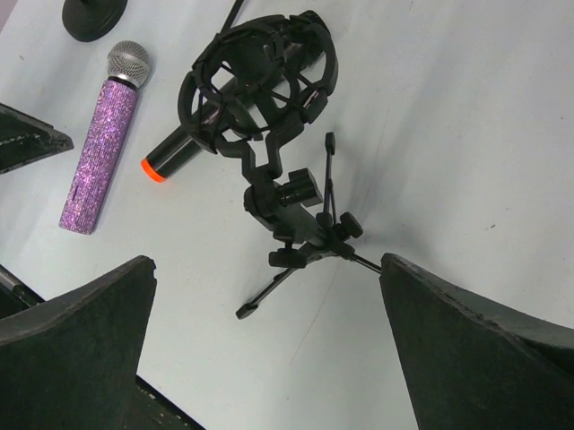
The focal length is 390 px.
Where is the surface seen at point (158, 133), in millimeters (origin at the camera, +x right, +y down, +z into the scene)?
(-156, -98, 460)

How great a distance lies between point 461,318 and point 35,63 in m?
0.688

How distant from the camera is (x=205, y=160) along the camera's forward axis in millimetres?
429

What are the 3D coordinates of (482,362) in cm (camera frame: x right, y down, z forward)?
(4.0, 3.1, 8.1)

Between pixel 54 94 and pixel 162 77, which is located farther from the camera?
pixel 54 94

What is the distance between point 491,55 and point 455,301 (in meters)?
0.341

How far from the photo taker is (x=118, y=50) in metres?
0.446

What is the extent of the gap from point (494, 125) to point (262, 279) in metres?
0.252

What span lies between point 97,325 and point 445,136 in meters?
0.336

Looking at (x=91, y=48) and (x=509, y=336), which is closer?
(x=509, y=336)

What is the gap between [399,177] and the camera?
35.9 centimetres

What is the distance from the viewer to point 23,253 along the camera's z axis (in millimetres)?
488

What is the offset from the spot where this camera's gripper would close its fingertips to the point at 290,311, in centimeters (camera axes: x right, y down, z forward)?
(1.0, 7.3, 21.4)

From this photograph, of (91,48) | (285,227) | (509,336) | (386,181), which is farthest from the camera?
(91,48)

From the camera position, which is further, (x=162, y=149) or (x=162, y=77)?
(x=162, y=77)

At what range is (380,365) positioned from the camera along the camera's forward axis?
0.329 m

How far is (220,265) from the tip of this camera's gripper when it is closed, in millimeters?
257

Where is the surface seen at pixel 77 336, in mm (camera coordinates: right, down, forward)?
(-48, 28, 86)

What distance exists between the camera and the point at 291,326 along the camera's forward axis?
35.9cm

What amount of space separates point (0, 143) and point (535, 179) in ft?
1.470

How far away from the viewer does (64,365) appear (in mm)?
81

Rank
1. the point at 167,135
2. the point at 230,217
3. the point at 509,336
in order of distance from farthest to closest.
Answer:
1. the point at 167,135
2. the point at 230,217
3. the point at 509,336

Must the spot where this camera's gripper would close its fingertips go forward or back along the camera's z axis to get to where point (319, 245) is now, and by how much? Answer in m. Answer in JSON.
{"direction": "forward", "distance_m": 0.137}

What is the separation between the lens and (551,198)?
1.042 feet

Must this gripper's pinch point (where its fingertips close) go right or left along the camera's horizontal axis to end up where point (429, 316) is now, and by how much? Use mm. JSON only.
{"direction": "right", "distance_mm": 47}

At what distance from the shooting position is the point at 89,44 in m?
0.537

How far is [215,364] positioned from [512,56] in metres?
0.396
